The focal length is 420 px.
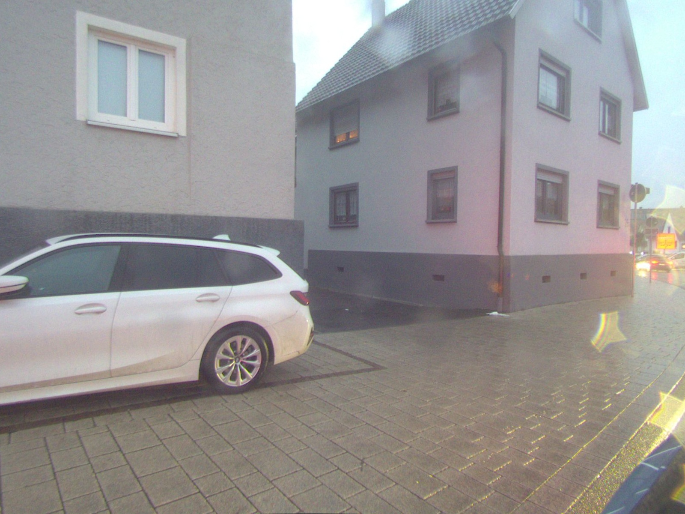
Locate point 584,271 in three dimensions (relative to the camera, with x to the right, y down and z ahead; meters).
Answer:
(7.12, 0.42, 13.12)

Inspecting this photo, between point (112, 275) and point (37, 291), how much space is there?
549 mm

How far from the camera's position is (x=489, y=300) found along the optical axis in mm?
10617

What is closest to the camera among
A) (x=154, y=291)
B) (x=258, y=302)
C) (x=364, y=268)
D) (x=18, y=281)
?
(x=18, y=281)

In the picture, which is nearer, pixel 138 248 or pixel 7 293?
pixel 7 293

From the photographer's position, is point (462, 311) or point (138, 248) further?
point (462, 311)

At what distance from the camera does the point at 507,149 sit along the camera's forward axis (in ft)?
33.8

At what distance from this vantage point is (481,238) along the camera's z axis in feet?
35.7

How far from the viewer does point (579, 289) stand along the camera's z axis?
1261 cm

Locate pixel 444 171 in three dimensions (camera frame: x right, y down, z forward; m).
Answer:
(2.78, -2.27, 11.86)

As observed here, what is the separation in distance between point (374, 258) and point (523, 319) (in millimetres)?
5517

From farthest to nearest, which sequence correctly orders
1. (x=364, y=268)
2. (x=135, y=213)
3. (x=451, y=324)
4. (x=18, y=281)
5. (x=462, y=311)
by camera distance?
(x=364, y=268), (x=462, y=311), (x=451, y=324), (x=135, y=213), (x=18, y=281)

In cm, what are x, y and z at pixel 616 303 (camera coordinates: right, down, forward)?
(744, 121, 1216)

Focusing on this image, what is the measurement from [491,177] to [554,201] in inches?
109

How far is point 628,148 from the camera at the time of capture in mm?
15135

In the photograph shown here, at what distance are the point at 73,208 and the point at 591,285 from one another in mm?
13450

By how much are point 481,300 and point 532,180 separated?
10.1 ft

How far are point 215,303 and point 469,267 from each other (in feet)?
27.7

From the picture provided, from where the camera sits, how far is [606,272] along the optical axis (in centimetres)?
1386

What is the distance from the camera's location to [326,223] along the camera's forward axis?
15892 millimetres

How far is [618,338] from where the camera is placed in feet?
25.3

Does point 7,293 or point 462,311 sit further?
point 462,311

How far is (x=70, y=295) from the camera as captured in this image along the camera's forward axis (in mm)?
3217
